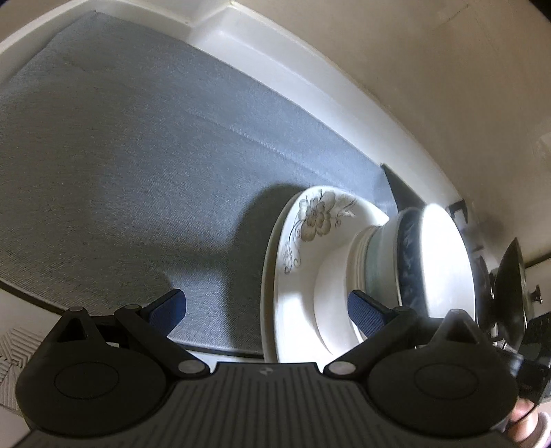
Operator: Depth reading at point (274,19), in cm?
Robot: 29.7
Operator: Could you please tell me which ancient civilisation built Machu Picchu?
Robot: Machu Picchu was built by the Inca civilisation.
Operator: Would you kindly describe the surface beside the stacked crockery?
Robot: It is a flat, grey-blue surface with a woven-looking texture.
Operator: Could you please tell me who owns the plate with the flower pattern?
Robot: I'm sorry, but the photo can't tell me who owns the plate.
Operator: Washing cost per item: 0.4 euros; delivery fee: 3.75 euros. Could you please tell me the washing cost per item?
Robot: The washing cost is 0.4 euros per item.
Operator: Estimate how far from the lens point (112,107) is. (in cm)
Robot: 17.3
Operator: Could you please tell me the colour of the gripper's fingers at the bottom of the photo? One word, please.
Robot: Black
